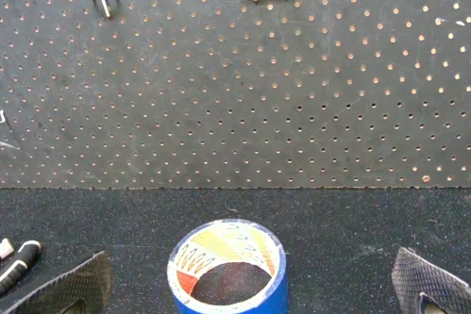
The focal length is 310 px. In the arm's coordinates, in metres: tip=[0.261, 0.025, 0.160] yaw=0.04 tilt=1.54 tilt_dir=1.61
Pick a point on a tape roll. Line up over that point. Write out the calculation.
Tape roll: pixel (227, 272)
Spot straight below the gripper: below the picture
Error right in the picture ≈ -0.039 m
Error up in the picture ≈ 0.122 m
Picture right, in the arm's axes = (cos(yaw), sin(yaw)) = (cos(0.04), sin(0.04)) = (0.999, 0.040)
Picture up, in the arm's axes = (-sin(yaw), cos(yaw)) = (-0.040, 0.999)
Move = error right · picture right + error up · picture up = -0.039 · (0.999, 0.040) + 0.122 · (-0.040, 0.999) = (-0.044, 0.120) m
New position = tip + move = (0.261, 0.025) + (-0.044, 0.120) = (0.217, 0.145) m
Length of the move = √((-0.044)² + 0.120²) = 0.128 m
Already lined up (within 0.02 m)? 0.128 ≥ 0.02, so no
